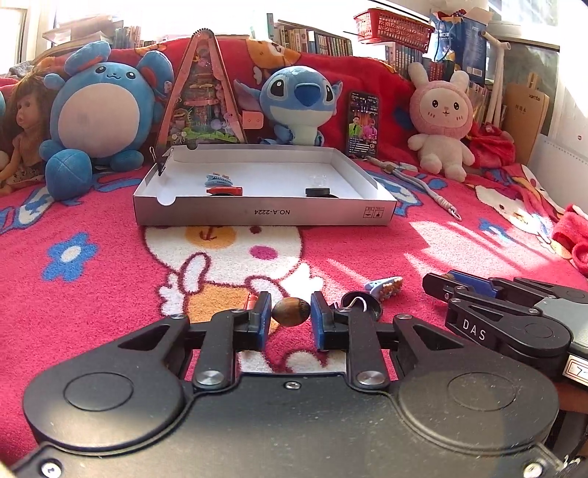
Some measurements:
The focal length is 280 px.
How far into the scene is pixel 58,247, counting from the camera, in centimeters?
About 20.8 centimeters.

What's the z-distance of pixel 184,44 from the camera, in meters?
It's roughly 0.429 meters from the lens.

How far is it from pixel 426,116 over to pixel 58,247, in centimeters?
Straight line: 71.6 centimeters.

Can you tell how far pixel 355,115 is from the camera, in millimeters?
Maybe 577 millimeters.

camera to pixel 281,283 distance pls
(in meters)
I'd estimate 0.222 meters.

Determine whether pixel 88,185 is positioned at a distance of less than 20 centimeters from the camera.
No

